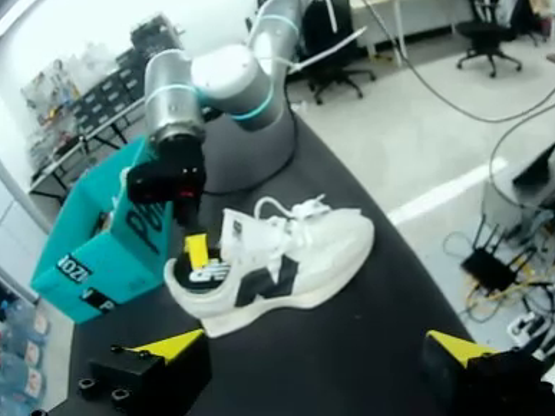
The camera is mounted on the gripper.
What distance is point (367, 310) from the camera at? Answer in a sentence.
The distance from the camera to point (367, 310) comes out to 0.351 m.

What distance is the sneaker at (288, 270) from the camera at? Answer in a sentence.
The distance from the camera to the sneaker at (288, 270) comes out to 0.374 m.

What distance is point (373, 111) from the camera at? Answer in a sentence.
The distance from the camera to point (373, 111) comes out to 2.235 m.

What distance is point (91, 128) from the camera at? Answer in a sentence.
The distance from the camera to point (91, 128) comes out to 2.613 m.

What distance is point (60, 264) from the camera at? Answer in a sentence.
The distance from the camera to point (60, 264) comes out to 0.446 m.

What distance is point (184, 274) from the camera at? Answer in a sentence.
The distance from the camera to point (184, 274) comes out to 0.379 m.

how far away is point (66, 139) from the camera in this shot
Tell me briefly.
The distance between the lens and point (66, 139) is 2.768 m.

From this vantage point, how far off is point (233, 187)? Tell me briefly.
The depth of point (233, 187) is 0.675 m.

